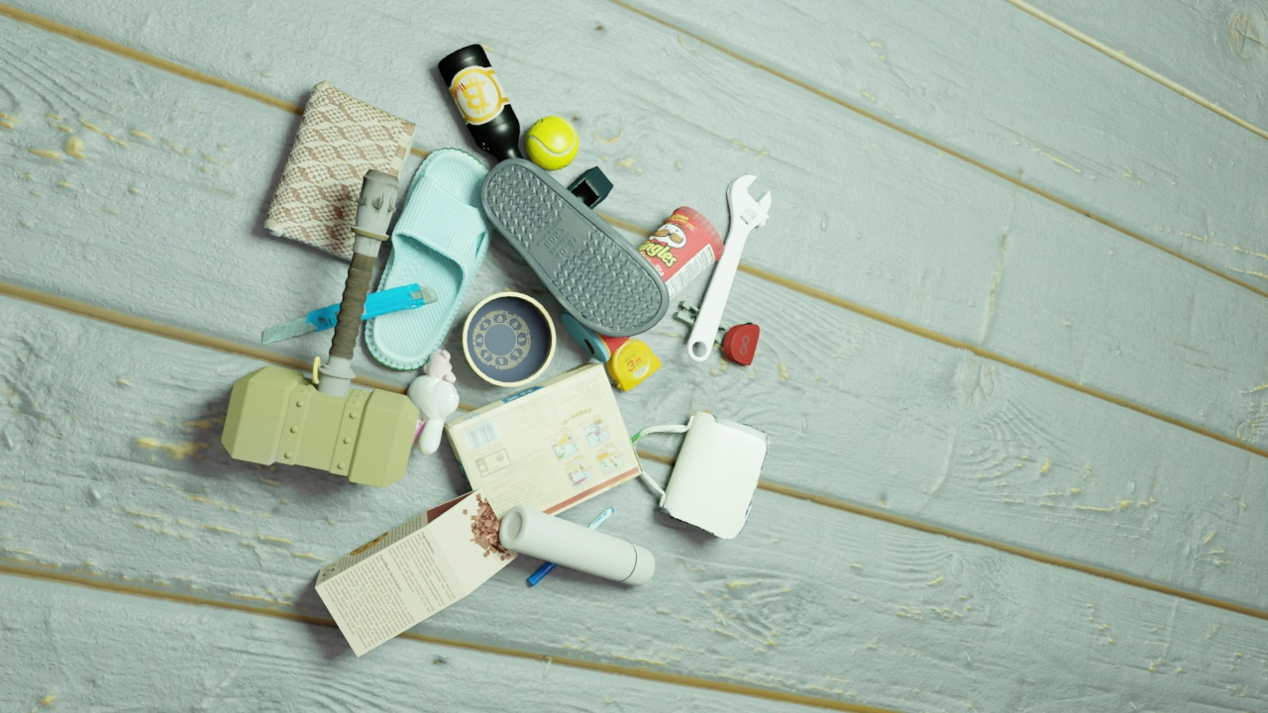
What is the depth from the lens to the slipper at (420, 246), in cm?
107.2
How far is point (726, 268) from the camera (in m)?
1.211
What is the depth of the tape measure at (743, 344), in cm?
123.7
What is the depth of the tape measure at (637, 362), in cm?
117.9
